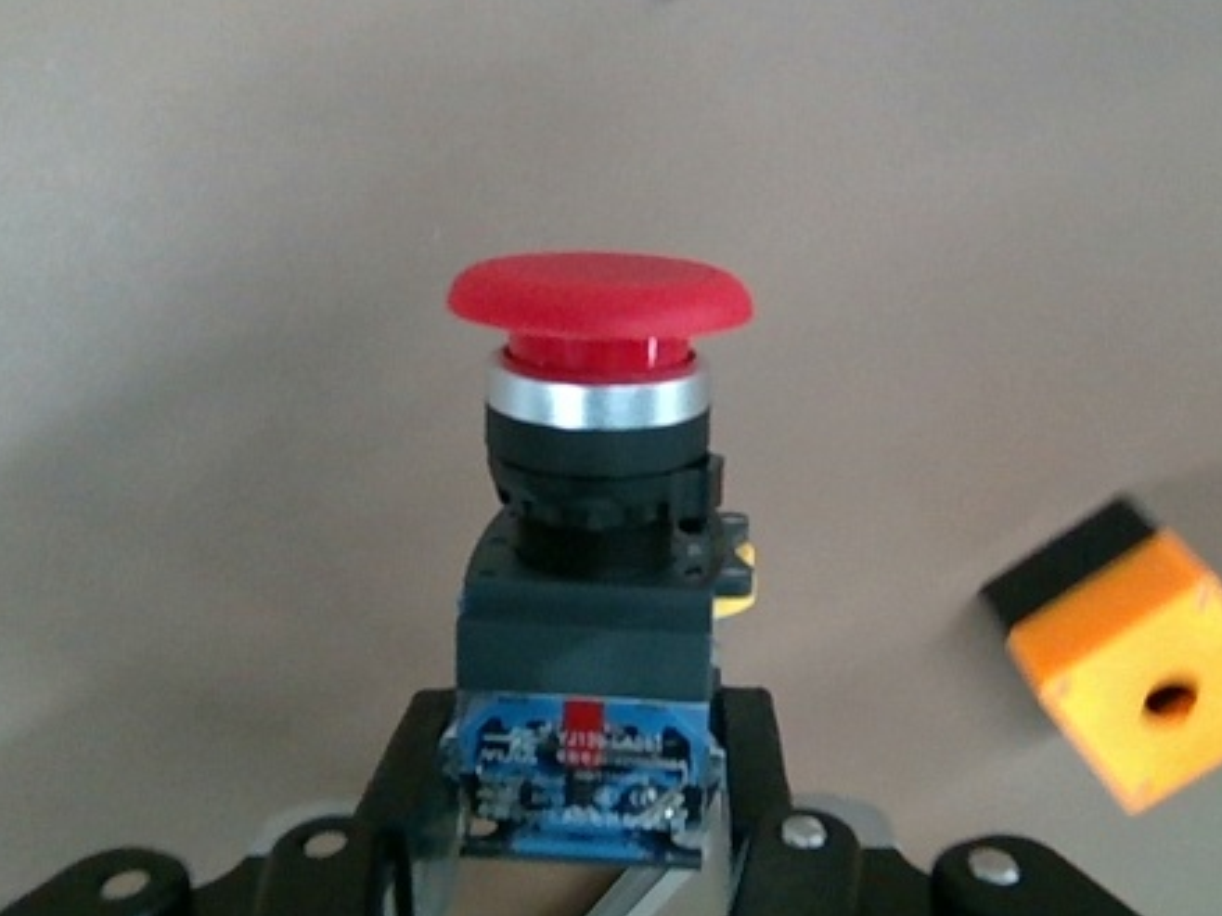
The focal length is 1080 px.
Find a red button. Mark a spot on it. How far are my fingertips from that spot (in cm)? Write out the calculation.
Where the fingertips would meet: pixel (589, 744), depth ≈ 16.4 cm
Red button: pixel (594, 318), depth ≈ 13.4 cm
Forward = object depth - fingertip depth = 13.4 - 16.4 = -3.0 cm
Right of the fingertips ≈ 0.3 cm
Down from the fingertips ≈ -6.4 cm
Straight-line distance = √(forward² + right² + down²) = √((-3.0)² + 0.3² + (-6.4)²) = 7.1 cm
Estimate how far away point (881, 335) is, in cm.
39.5
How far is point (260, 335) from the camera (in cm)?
37.6
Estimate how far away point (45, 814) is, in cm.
44.1
